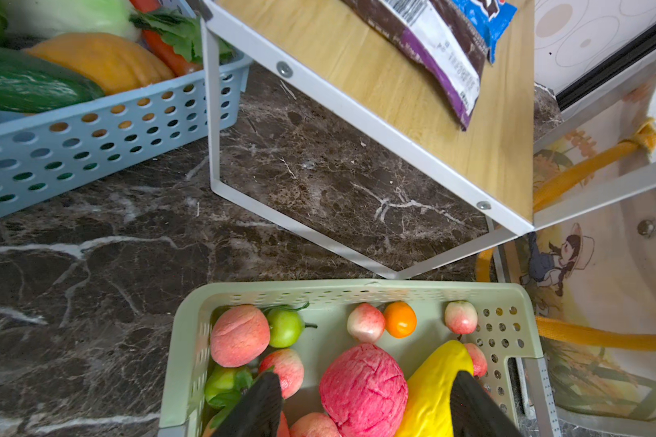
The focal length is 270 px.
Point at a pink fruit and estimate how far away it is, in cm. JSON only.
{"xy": [240, 338], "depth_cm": 18.2}
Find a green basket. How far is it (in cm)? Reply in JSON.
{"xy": [505, 336], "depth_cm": 27.7}
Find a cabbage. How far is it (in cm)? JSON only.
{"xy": [55, 10], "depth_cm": 18.6}
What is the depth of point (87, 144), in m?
0.173
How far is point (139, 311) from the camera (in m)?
0.200
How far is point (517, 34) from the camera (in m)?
0.239
